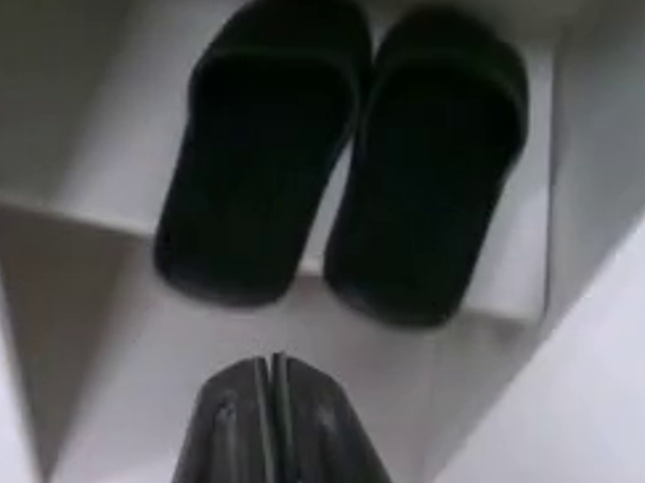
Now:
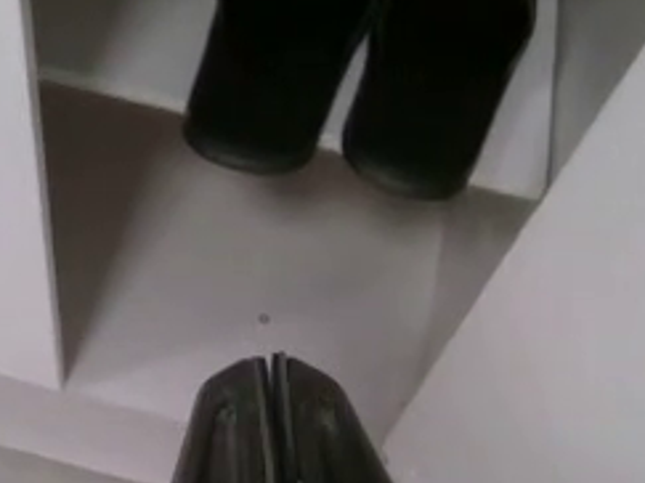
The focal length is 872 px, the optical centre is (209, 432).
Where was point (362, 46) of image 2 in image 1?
[343, 160]
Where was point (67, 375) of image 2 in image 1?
out of view
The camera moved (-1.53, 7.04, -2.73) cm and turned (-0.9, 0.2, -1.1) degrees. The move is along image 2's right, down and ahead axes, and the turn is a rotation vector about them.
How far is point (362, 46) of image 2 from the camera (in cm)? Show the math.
Match in image 1: (343, 160)
Lens distortion: small
Corrected for the turn = (343, 160) rotated by (0.9, -0.2, 1.1) degrees = (346, 148)
Parallax in y = 148 - 46 = 102 px
Pixels from centre = 148 - 432 = -284 px
Depth = (focal length * move down - pixels from centre * move ahead) / parallax = (872 * 7.04 - (-284) * (-2.73)) / 102 = (6138.88 - 775.32) / 102 = 5363.56 / 102 = 52.6 cm
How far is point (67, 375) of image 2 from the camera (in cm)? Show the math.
Match in image 1: out of view, so can't triangulate
Estimated depth ≈ 67.5 cm
